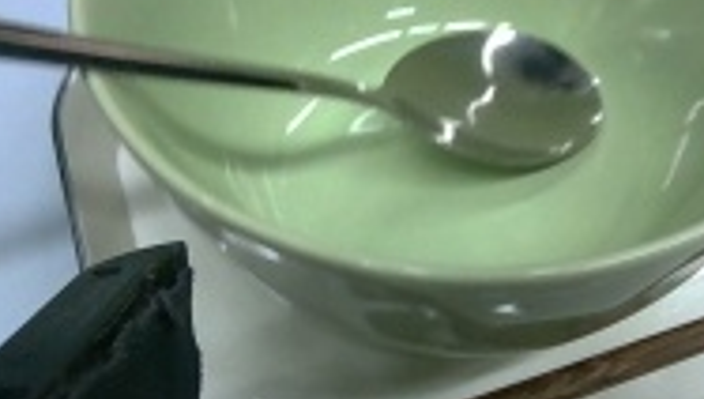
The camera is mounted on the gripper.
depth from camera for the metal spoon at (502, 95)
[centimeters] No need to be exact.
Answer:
17 cm
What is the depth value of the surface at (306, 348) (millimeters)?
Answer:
162 mm
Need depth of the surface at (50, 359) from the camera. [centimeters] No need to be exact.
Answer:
7 cm
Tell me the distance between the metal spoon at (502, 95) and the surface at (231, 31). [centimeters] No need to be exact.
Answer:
5 cm
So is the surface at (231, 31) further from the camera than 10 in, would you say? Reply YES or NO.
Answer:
NO
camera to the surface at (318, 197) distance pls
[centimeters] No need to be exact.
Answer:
17 cm
